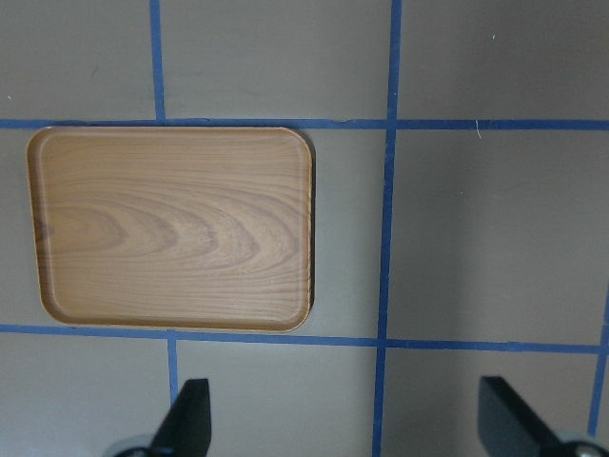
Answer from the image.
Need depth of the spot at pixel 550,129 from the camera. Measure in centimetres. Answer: 44.3 cm.
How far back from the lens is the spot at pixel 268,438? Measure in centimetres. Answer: 52.8 cm.
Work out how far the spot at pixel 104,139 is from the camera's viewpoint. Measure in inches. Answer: 18.7 in.
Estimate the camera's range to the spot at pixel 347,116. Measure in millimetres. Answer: 454 mm.
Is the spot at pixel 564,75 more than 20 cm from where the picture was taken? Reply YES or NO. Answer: YES.
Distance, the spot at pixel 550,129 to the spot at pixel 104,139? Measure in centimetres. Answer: 46.5 cm.
